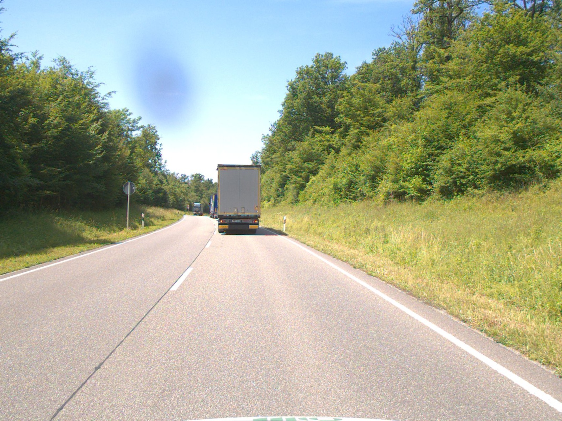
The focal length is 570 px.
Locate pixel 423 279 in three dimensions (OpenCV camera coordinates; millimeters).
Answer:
(3267, 1515, 13137)

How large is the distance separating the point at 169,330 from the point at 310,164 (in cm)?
6966

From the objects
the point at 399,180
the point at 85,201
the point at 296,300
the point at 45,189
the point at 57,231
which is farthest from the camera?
the point at 85,201

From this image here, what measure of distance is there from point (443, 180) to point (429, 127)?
400 cm

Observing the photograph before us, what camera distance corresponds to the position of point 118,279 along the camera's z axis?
12.1 meters

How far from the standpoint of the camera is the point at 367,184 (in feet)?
143

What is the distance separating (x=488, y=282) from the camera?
11911 mm

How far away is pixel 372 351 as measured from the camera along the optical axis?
6178mm

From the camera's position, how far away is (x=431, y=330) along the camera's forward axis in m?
7.30

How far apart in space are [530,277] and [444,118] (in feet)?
68.0

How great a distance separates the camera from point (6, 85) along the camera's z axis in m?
29.4

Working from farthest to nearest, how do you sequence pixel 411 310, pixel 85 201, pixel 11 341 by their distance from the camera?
pixel 85 201
pixel 411 310
pixel 11 341

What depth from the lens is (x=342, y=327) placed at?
7.44 metres

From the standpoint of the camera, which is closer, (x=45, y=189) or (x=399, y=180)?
(x=399, y=180)

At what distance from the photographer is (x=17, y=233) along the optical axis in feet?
78.7

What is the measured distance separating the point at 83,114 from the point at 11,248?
85.4ft

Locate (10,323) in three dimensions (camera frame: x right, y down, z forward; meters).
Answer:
(-3.56, 1.42, 7.40)

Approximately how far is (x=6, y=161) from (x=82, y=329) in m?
22.2

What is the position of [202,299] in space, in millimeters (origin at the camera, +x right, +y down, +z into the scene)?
(-1319, 1427, 9540)

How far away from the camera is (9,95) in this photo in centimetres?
2886

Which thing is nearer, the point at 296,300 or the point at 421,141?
the point at 296,300

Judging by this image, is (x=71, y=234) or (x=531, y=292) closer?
(x=531, y=292)

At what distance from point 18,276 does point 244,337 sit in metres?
8.09
